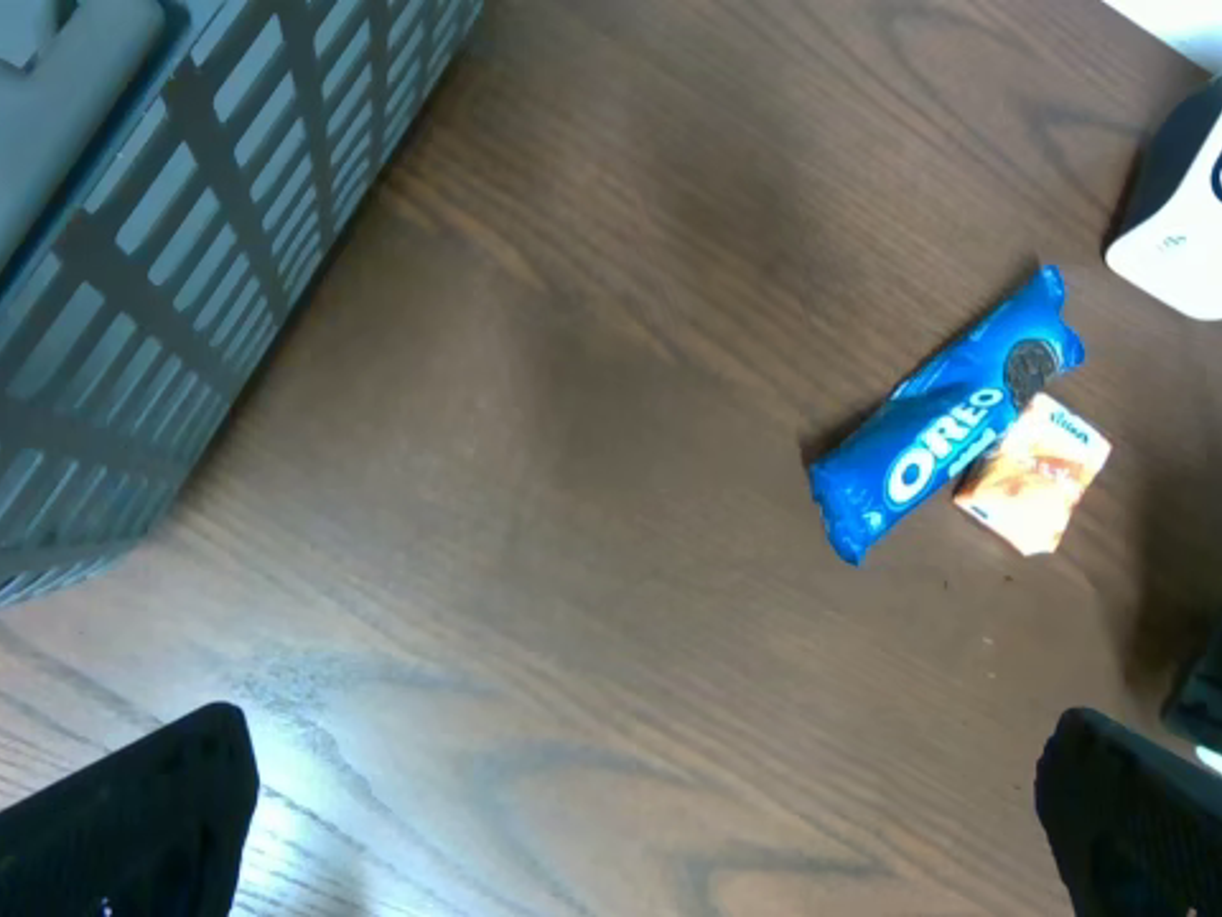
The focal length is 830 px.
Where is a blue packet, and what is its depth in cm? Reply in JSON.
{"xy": [955, 403], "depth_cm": 41.4}
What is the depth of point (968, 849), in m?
0.424
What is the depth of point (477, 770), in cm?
37.3
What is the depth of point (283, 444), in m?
0.371
